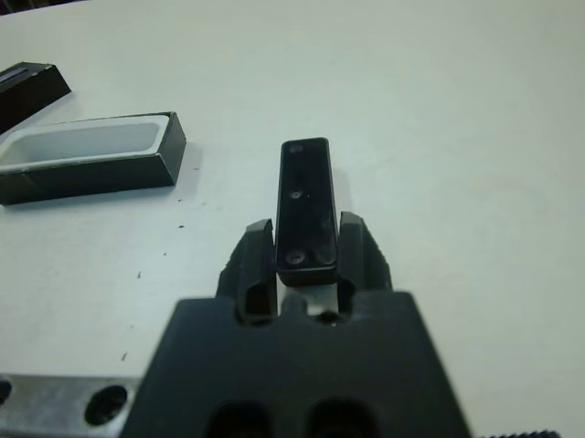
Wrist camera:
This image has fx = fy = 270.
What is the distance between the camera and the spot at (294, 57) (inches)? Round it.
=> About 11 in
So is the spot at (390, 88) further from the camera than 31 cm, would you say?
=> No
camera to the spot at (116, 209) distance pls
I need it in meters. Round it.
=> About 0.16 m
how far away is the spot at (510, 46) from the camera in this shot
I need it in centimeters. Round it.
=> About 30 cm
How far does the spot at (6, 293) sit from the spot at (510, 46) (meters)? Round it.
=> About 0.49 m
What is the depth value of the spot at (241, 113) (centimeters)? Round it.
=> About 22 cm
